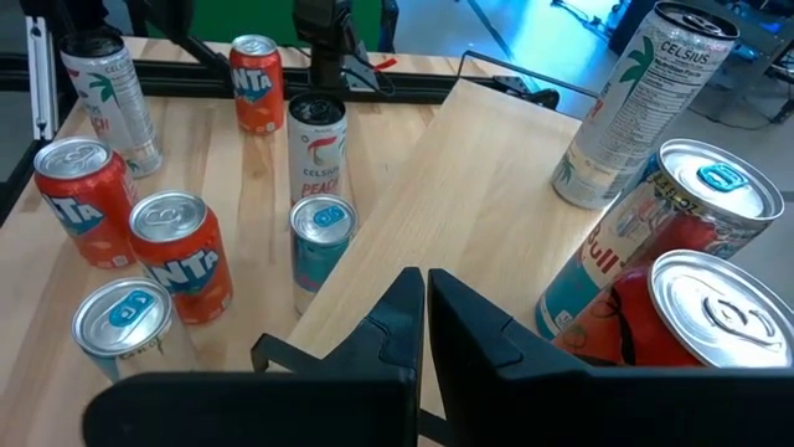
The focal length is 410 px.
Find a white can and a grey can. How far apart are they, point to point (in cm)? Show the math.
White can: pixel (318, 113), depth ≈ 37.8 cm
Grey can: pixel (94, 55), depth ≈ 38.5 cm
Difference across the image ≈ 22.6 cm
Depth difference = 38.5 − 37.8 = 0.7 cm
Total distance = √(difference across the image² + depth difference²) = √(22.6² + 0.7²) = 22.6 cm
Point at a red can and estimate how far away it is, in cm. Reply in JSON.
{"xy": [83, 179], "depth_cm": 32.4}
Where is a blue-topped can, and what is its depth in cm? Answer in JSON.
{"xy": [324, 217], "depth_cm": 31.7}
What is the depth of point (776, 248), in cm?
196.6
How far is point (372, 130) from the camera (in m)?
0.64
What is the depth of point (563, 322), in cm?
23.6
